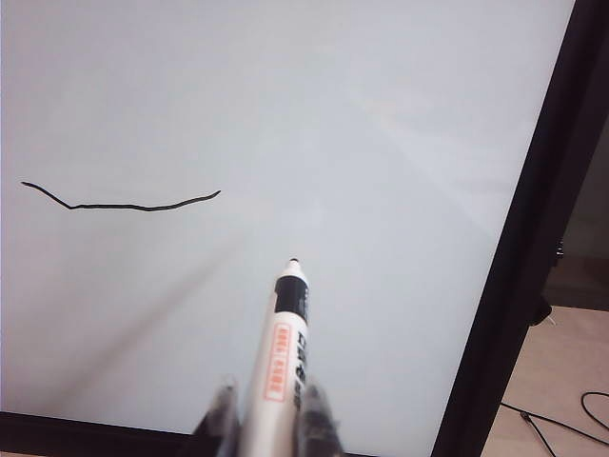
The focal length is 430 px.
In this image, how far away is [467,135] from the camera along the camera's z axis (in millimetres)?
295

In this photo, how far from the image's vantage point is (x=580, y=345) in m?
2.049

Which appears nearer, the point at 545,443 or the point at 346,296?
the point at 346,296

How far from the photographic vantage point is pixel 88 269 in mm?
333

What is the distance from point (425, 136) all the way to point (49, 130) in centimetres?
25.8

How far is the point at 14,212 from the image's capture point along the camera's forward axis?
31.8 cm

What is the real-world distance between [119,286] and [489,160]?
0.290m

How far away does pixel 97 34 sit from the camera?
0.907 ft

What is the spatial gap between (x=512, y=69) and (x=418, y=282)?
16.1 centimetres

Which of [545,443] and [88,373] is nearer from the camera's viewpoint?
[88,373]

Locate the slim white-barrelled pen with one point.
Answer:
[281, 353]

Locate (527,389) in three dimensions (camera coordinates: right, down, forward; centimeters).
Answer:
(84.3, 63.0, 168.4)

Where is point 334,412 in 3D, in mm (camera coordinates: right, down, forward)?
(21, 161, 378)

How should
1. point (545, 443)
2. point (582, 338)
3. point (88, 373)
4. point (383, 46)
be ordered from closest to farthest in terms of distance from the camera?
point (383, 46)
point (88, 373)
point (545, 443)
point (582, 338)

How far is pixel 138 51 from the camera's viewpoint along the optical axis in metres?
0.279

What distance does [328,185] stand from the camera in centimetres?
30.8

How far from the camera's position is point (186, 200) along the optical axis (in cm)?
31.3

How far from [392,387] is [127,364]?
0.223 m
